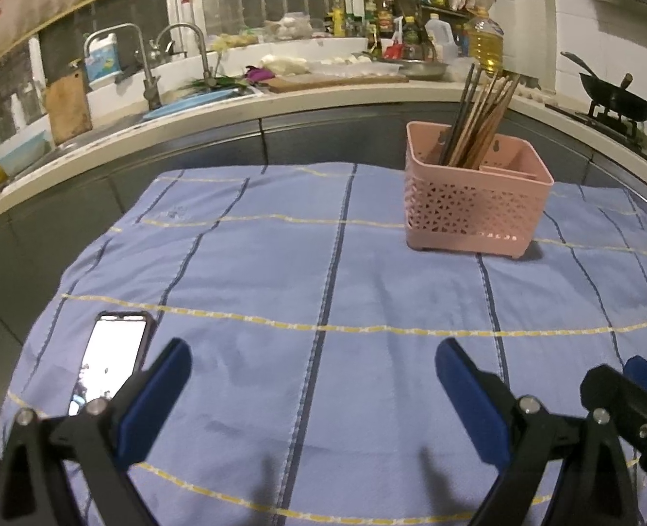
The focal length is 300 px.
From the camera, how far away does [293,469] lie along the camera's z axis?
16.7cm

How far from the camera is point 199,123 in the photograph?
1.821 ft

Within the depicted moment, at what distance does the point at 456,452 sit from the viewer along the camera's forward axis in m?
0.166

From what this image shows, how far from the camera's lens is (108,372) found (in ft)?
0.684

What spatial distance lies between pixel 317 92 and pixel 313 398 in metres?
0.626

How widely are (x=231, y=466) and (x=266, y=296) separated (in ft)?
0.520

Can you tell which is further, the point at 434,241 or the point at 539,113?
the point at 539,113

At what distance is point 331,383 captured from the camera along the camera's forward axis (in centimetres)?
21.4

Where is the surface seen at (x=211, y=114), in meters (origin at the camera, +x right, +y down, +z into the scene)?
(-0.236, -0.318, 0.554)

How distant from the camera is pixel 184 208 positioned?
40.7 centimetres

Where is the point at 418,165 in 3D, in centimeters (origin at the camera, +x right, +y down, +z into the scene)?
(8.9, -9.0, 26.0)

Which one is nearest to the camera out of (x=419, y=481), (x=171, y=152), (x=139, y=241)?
(x=419, y=481)

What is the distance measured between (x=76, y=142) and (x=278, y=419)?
1115mm

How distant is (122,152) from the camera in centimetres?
52.2

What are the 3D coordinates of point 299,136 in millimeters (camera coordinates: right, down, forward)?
(-53, -294, 652)

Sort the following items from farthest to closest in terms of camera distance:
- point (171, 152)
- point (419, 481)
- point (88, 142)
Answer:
point (88, 142)
point (171, 152)
point (419, 481)

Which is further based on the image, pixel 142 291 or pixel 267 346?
pixel 142 291

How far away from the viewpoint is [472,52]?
82.1 centimetres

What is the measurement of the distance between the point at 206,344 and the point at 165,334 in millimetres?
46

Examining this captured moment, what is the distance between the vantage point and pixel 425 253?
317 millimetres

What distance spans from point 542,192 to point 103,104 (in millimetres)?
1289

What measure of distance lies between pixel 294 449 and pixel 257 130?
24.58 inches

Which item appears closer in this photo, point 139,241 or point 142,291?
point 142,291
